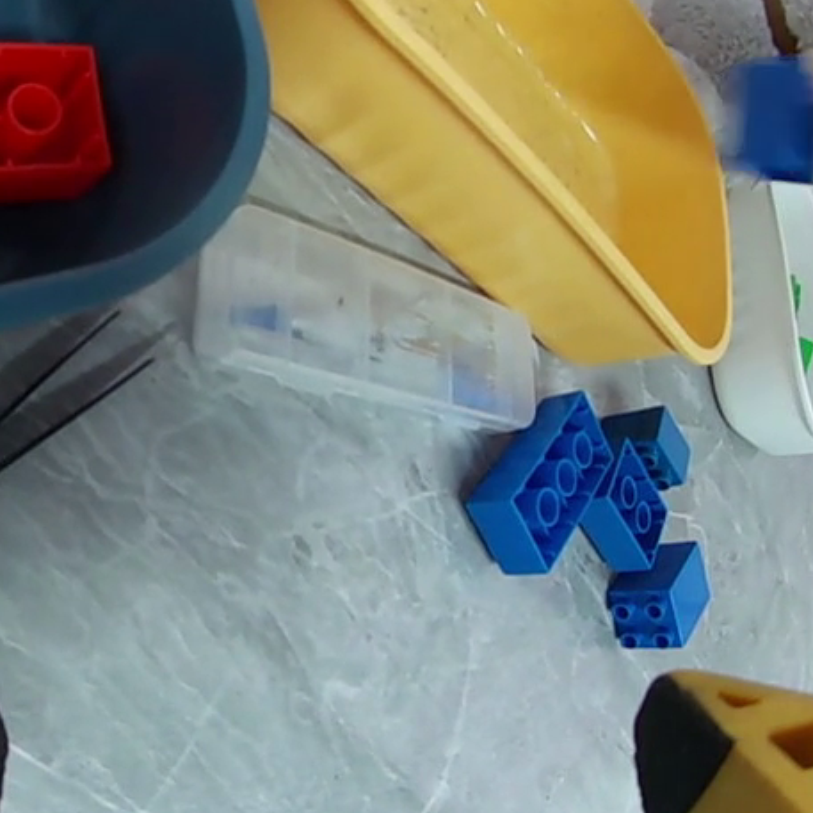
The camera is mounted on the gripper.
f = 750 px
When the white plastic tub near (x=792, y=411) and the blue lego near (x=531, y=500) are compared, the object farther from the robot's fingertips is the white plastic tub.
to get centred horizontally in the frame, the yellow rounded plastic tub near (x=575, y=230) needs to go left.
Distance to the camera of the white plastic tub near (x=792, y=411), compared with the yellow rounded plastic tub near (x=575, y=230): farther.
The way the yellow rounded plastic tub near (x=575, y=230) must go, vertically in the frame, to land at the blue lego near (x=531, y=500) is down.
